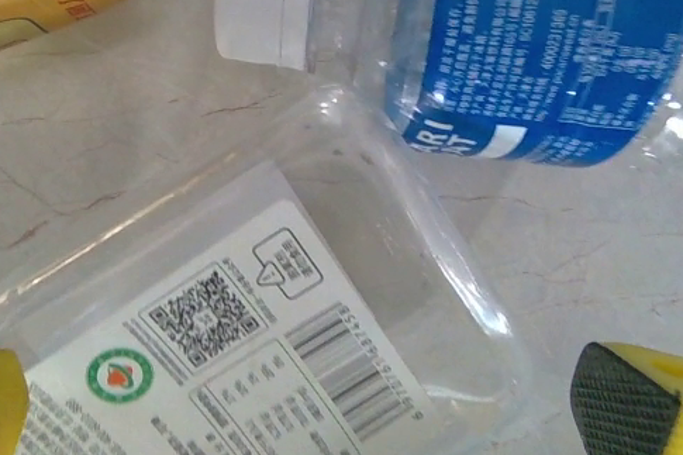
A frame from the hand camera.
Q: If someone pokes the right side of the blue-labelled bottle at [551, 11] from the camera's perspective, does it slide farther or closer with respect to the qr label at [228, 355]?
A: closer
Q: In normalised coordinates running from -1 at the right edge to +1 at the left edge, is the qr label at [228, 355]'s horizontal coordinate positive or negative?
A: positive
Q: After spinning the image half a turn, is the blue-labelled bottle at [551, 11] on the left-hand side?
A: yes
